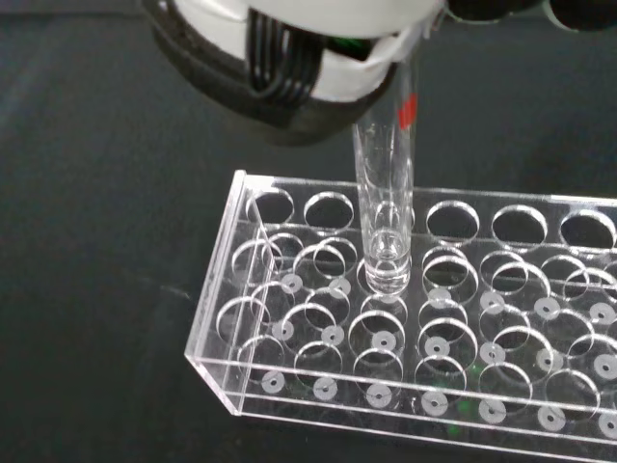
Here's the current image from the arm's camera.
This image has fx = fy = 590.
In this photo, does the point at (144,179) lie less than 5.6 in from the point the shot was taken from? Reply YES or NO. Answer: NO
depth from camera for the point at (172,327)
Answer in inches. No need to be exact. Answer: 11 in
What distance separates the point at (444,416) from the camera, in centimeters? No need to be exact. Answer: 25 cm
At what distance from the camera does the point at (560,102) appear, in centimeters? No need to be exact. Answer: 34 cm
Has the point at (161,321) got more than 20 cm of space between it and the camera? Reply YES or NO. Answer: YES
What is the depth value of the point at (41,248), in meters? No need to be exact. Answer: 0.32 m
